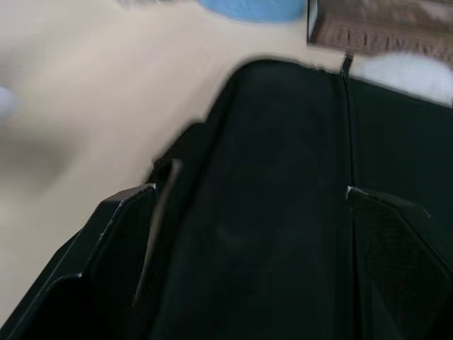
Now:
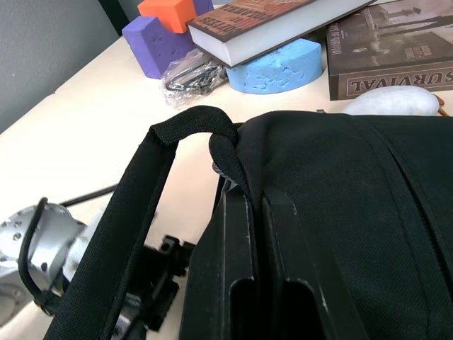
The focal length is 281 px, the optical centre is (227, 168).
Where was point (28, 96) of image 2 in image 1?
out of view
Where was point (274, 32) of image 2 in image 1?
out of view
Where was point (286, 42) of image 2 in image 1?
out of view
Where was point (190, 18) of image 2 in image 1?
out of view
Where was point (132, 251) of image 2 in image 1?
on the gripper
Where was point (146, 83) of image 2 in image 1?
out of view
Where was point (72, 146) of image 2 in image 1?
out of view
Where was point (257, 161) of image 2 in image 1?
on the gripper
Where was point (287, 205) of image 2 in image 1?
on the gripper
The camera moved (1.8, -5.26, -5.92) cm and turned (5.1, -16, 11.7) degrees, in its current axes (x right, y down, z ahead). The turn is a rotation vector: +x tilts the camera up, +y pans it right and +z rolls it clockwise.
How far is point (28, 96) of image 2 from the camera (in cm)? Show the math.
In image 1: out of view, so can't triangulate
Estimated depth ~ 61.5 cm
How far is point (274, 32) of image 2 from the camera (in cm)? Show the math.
In image 1: out of view, so can't triangulate
Estimated depth ~ 37.0 cm
